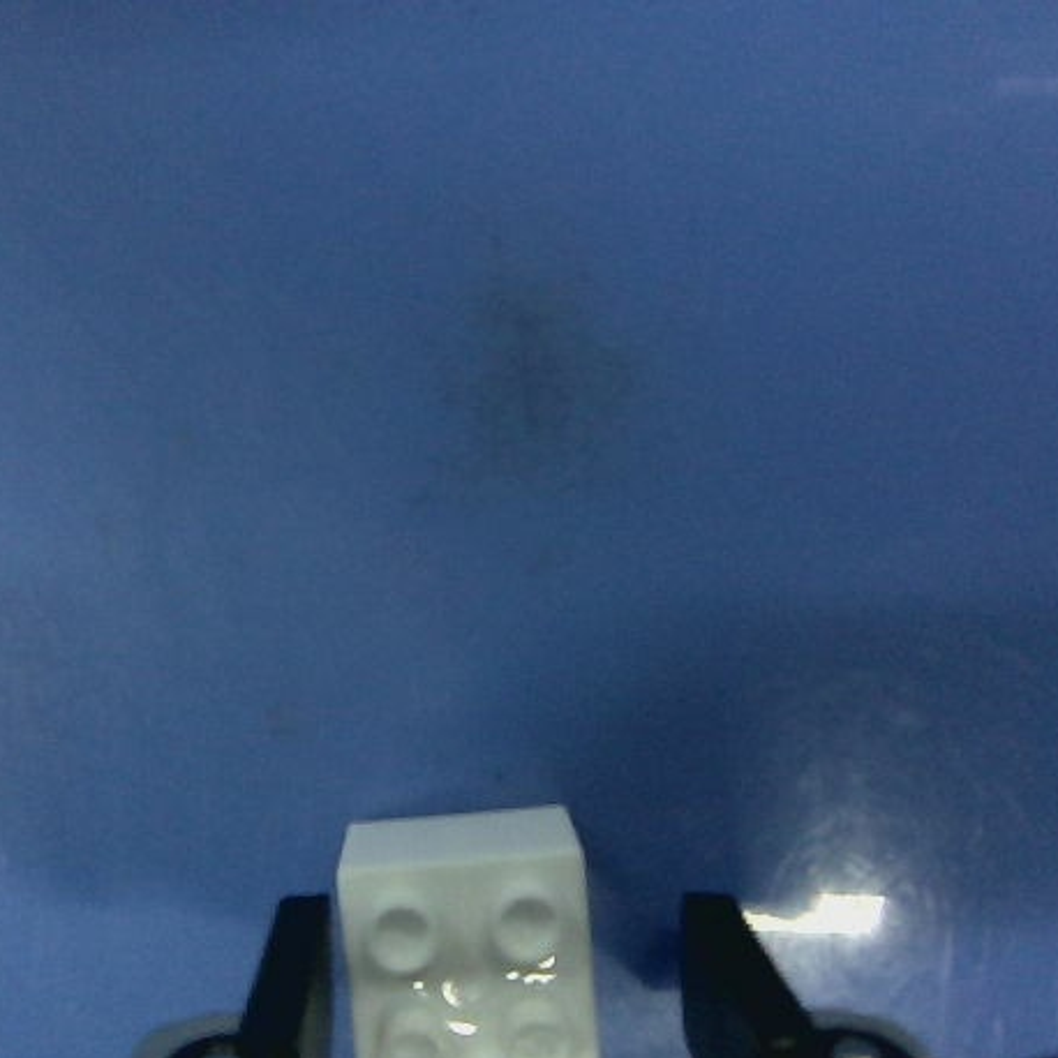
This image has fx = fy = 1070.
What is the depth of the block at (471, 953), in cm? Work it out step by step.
Physical size ≈ 3.2 cm
Edges: (348, 964), (589, 944)
Size in the image = √((589 − 348)² + (964 − 944)²) = 242 px
Distance from the camera = focal length × physical size / size in the image = 1070 × 3.2 / 242 = 14.1 cm
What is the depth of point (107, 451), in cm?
15.5
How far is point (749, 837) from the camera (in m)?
0.159
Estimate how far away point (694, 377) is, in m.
0.154
